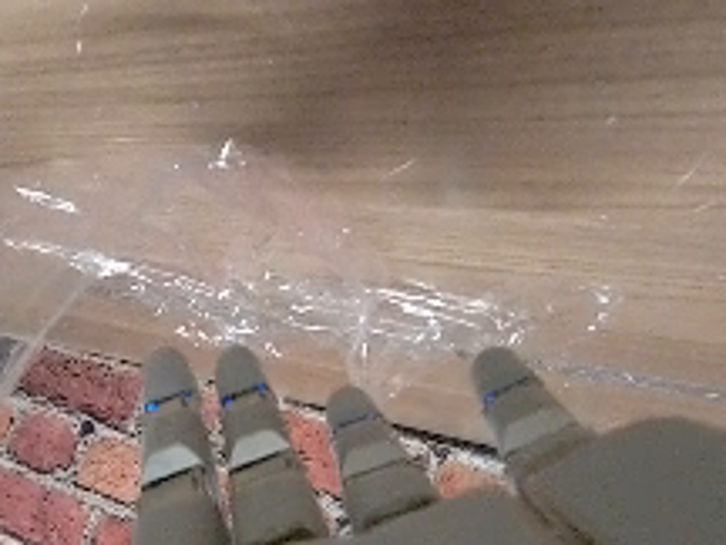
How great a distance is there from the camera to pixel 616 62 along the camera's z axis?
0.560 feet

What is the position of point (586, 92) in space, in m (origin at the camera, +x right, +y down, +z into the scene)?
(0.044, -0.034, 0.182)

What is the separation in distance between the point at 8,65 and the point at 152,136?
50 millimetres

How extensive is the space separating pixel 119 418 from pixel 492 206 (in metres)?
0.599

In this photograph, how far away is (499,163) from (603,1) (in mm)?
64

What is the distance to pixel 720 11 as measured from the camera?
15.3cm

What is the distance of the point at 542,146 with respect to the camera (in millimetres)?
204

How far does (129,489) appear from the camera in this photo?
0.706 m

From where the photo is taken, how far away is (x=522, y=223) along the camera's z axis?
0.247 metres

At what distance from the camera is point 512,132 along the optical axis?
0.658ft

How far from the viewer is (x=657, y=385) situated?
37.0 cm

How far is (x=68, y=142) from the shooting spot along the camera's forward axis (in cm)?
26.2

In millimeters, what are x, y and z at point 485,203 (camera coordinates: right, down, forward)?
(32, -17, 240)

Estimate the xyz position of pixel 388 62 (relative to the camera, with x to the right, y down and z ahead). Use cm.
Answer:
(0.3, -4.3, 18.4)

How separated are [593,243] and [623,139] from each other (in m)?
0.058

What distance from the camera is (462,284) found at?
30.6 cm
